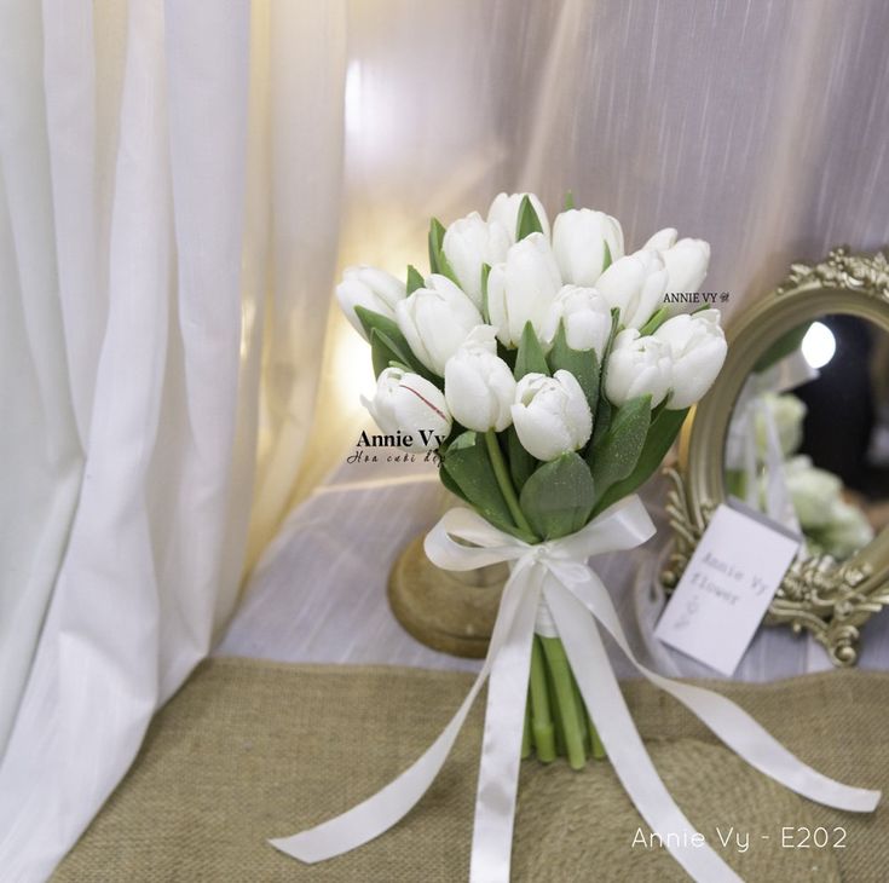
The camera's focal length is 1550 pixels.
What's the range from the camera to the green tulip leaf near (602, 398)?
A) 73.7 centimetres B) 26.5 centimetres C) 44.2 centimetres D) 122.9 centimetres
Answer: A
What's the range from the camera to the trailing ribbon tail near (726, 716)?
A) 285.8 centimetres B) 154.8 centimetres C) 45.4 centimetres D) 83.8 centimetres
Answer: D
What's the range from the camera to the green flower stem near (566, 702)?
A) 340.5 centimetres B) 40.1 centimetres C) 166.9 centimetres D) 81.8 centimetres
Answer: D
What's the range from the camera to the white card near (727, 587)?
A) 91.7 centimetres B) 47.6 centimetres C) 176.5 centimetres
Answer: A
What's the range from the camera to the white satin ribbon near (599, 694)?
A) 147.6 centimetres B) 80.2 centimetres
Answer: B
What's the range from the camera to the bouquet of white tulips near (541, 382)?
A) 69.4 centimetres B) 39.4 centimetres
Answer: A
